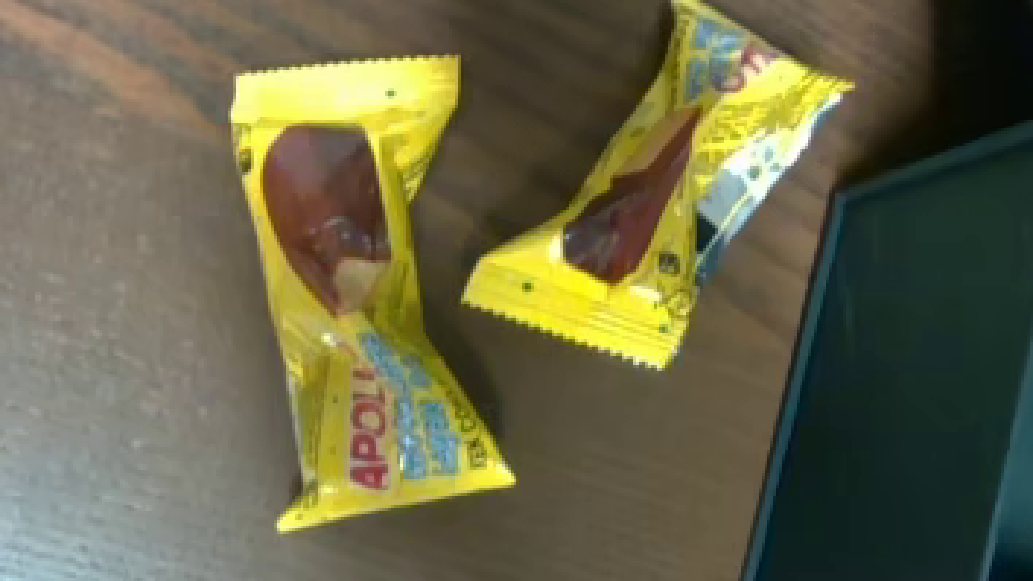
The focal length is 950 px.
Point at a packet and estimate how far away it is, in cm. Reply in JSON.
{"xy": [337, 124], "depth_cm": 21.4}
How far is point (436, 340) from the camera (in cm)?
24.3
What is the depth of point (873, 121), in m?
0.286
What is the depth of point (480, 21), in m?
0.248
